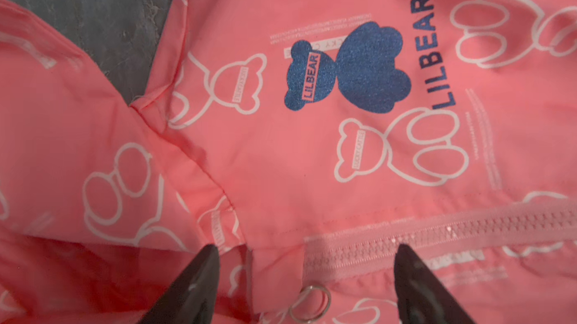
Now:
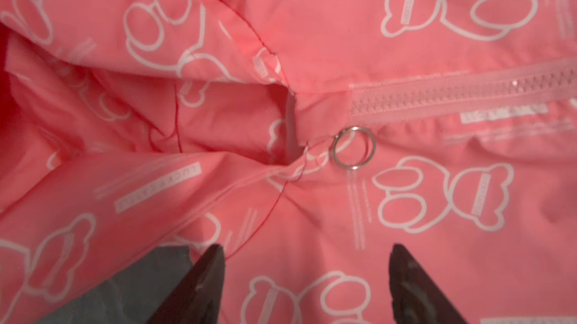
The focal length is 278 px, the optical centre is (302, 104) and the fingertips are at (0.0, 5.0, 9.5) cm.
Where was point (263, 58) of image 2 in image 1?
[221, 215]
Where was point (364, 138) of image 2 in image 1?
[319, 293]
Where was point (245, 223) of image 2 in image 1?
out of view
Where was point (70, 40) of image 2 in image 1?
[27, 216]
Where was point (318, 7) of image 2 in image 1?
[275, 153]
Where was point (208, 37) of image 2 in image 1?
[165, 209]
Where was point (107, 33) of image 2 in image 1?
[66, 205]
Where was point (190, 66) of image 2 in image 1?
[147, 239]
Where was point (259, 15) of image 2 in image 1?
[219, 166]
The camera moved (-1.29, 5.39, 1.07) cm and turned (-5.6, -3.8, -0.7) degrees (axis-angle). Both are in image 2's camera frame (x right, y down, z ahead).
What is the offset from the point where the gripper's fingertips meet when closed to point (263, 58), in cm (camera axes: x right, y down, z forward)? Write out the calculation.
Match in image 1: (221, 215)
Lens distortion: small, but non-square pixels can throw off triangulation
Estimated depth ≈ 13.6 cm
Right of the camera ≈ -1.9 cm
Down from the camera ≈ -2.1 cm
From the fingertips = (right, down, depth) − fingertips = (-1.9, -2.1, 13.6) − (0.0, 5.0, 9.5) = (-1.9, -7.1, 4.1) cm
Would the fingertips close on that exact spot? no
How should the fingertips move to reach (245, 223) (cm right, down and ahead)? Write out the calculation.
Match in image 1: out of view, so can't triangulate
Estimated depth ≈ 13.6 cm
Right of the camera ≈ -2.8 cm
Down from the camera ≈ 5.5 cm
From the fingertips = (right, down, depth) − fingertips = (-2.8, 5.5, 13.6) − (0.0, 5.0, 9.5) = (-2.8, 0.5, 4.1) cm
Would the fingertips close on that exact spot? no
